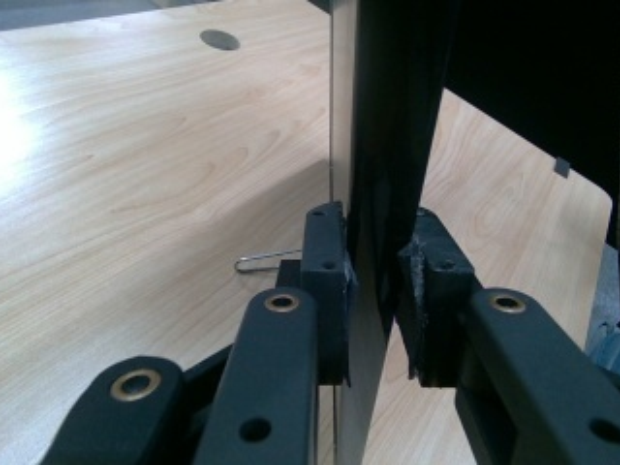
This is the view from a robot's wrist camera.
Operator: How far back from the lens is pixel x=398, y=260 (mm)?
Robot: 86 millimeters.
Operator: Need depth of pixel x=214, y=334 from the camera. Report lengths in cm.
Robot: 27.2 centimeters.
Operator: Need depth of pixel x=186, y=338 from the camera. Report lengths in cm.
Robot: 26.5 centimeters.
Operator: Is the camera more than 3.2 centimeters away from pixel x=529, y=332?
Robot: Yes.
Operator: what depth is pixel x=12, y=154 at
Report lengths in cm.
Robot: 31.8 centimeters.
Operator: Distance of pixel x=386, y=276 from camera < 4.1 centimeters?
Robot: No.
